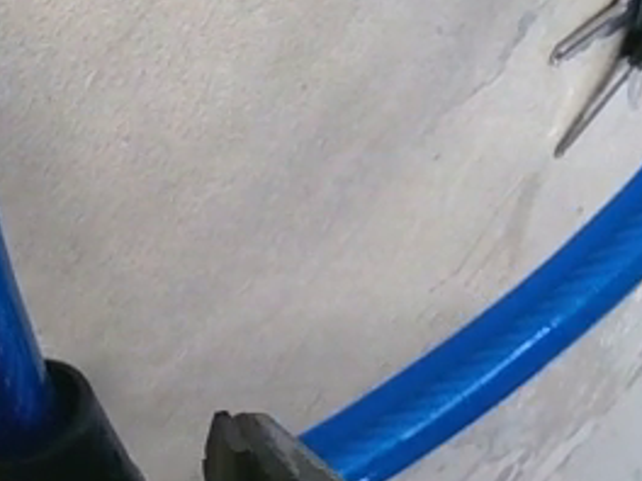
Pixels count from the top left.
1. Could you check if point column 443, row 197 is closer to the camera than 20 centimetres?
no
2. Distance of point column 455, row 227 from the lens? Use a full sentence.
Point column 455, row 227 appears at a camera distance of 27.4 centimetres.
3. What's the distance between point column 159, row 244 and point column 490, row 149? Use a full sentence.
The estimated distance from point column 490, row 149 to point column 159, row 244 is 11.2 centimetres.
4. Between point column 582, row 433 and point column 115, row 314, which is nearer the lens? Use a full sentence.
Comparing point column 115, row 314 and point column 582, row 433, the smaller distance from the camera belongs to point column 115, row 314.
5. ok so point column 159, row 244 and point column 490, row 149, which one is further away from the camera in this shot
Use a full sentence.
As for point column 159, row 244 and point column 490, row 149, the farther away is point column 490, row 149.
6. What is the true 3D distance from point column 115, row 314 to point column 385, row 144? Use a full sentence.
Point column 385, row 144 lies at a distance from point column 115, row 314 of about 7.6 centimetres.
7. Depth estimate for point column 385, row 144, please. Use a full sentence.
Relative to the camera, point column 385, row 144 sits at a depth of 22.8 centimetres.
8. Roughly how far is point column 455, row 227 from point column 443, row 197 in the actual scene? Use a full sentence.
In the real scene, point column 455, row 227 and point column 443, row 197 are separated by 1.5 centimetres, point to point.
